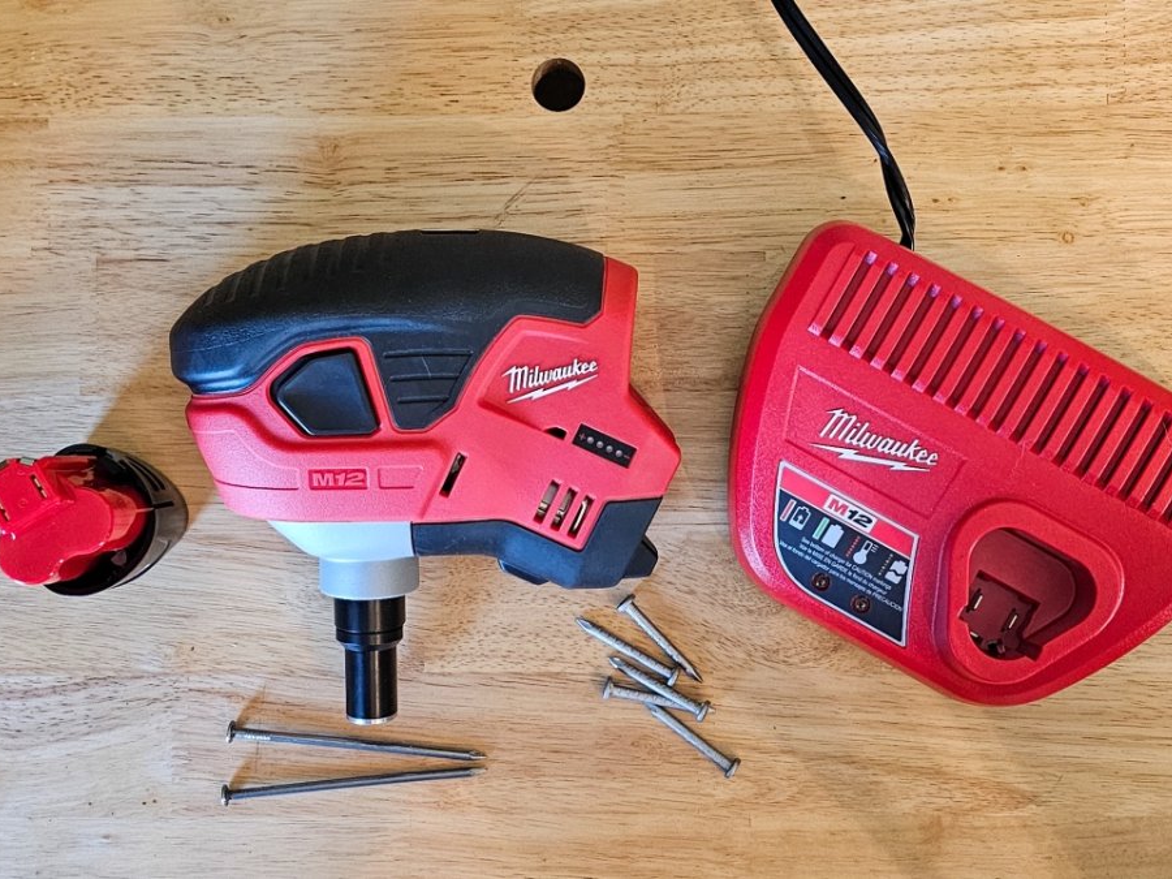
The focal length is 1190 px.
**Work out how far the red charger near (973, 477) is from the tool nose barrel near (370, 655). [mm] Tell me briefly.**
Looks like 197mm.

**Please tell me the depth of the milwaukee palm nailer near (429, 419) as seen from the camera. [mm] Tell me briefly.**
Somewhere near 355mm.

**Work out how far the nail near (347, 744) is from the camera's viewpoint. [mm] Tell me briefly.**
Looks like 410mm.

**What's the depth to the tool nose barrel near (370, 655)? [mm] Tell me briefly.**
Estimated at 384mm.

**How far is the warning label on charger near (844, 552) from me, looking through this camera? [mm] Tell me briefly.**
Estimated at 376mm.

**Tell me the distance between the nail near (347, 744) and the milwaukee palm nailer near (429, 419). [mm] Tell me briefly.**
The distance is about 128mm.

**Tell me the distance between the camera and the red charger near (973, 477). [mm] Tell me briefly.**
364mm from the camera.

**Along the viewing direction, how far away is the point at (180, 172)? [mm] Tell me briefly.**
I'd estimate 414mm.

